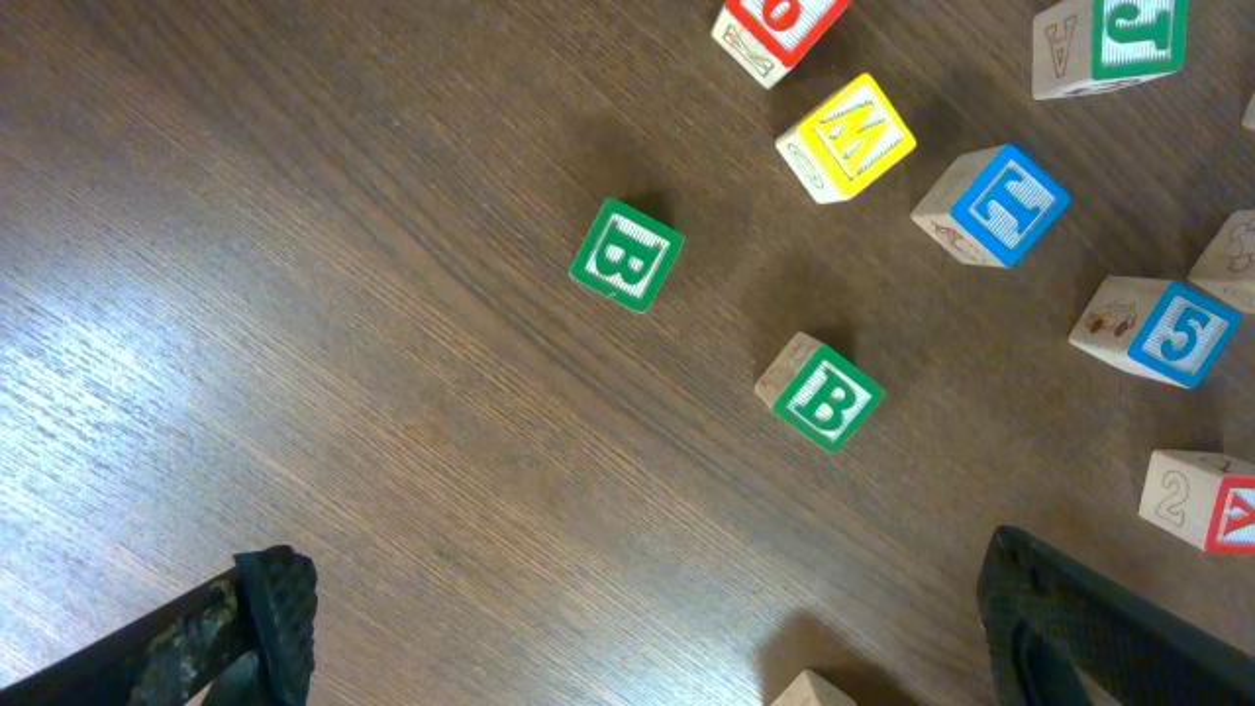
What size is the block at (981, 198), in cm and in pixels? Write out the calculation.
Physical span ≈ 4.0 cm
Opposite edges: (948, 168), (1032, 245)
Span in the image = √((1032 - 948)² + (245 - 168)²) = 114 px
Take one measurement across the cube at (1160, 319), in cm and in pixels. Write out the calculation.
Physical span ≈ 3.4 cm
Opposite edges: (1133, 373), (1179, 282)
Span in the image = √((1179 - 1133)² + (373 - 282)²) = 102 px
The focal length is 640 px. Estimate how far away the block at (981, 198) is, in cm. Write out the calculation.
Depth = focal length · physical span / span in the image = 640 · 4.0 / 114 = 22.5 cm
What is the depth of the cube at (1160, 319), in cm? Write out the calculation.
Depth = focal length · physical span / span in the image = 640 · 3.4 / 102 = 21.3 cm
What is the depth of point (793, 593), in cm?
27.3
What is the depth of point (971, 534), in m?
0.268
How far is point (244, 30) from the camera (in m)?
0.232
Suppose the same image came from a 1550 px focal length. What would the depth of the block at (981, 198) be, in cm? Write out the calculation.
Depth = focal length · physical span / span in the image = 1550 · 4.0 / 114 = 54.4 cm
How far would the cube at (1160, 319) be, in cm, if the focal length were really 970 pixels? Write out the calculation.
Depth = focal length · physical span / span in the image = 970 · 3.4 / 102 = 32.3 cm
